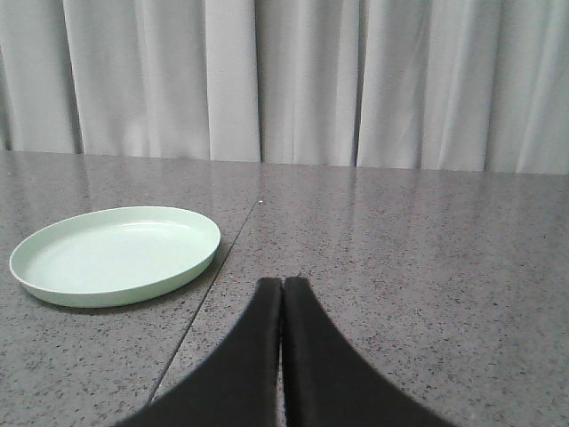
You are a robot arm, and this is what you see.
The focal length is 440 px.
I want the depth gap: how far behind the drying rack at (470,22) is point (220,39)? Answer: I don't see any drying rack in this image.
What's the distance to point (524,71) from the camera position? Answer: 71.2 cm
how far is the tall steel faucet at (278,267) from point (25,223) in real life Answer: The camera can't see the tall steel faucet from here.
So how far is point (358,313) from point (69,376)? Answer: 19.5 cm
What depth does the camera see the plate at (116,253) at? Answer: 42.4 cm
